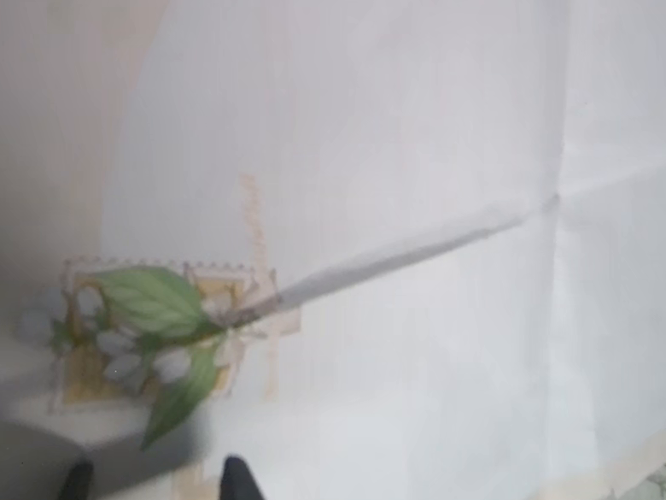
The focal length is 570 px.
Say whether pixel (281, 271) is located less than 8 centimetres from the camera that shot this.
no

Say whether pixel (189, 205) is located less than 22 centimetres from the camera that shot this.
yes

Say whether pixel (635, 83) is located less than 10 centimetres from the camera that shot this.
no

